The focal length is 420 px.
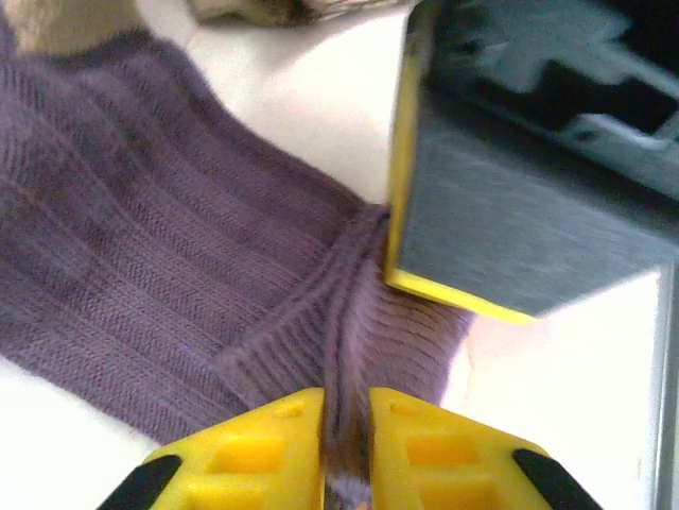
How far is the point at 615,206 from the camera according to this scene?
0.071m

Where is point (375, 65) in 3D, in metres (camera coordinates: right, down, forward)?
(0.014, -0.075, 0.166)

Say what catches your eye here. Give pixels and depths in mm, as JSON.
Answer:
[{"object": "purple cuff", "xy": [345, 352], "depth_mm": 97}]

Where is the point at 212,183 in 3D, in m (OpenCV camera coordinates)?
(-0.035, -0.020, 0.115)

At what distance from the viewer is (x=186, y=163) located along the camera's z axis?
11.4 cm

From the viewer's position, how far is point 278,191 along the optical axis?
122mm

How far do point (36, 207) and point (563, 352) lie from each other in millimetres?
170

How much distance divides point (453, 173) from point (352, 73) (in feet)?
0.349

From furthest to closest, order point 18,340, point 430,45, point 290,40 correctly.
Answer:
point 290,40 > point 18,340 > point 430,45

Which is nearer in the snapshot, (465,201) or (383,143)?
(465,201)

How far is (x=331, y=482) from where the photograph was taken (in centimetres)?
8.5

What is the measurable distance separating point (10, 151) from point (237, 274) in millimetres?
54

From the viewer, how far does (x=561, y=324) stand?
16.0 cm

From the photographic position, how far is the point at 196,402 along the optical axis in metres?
0.095

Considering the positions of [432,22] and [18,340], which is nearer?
[432,22]

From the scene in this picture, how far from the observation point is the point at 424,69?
66 millimetres

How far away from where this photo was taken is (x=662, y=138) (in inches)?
2.61

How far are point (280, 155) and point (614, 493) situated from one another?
0.530ft
